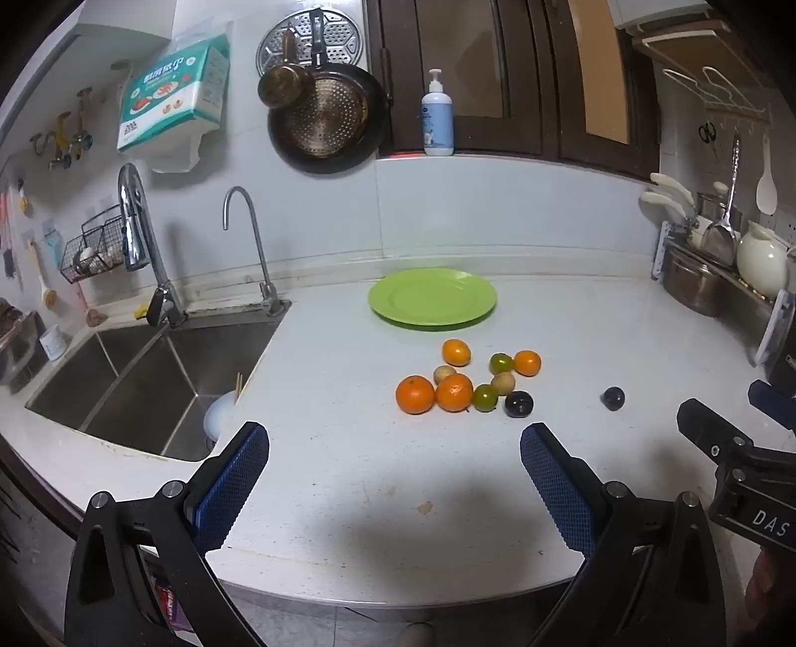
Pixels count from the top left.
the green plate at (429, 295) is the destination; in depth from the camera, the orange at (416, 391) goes farther
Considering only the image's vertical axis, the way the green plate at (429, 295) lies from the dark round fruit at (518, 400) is up.
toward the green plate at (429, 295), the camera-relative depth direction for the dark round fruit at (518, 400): farther
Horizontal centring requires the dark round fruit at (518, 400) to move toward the left.
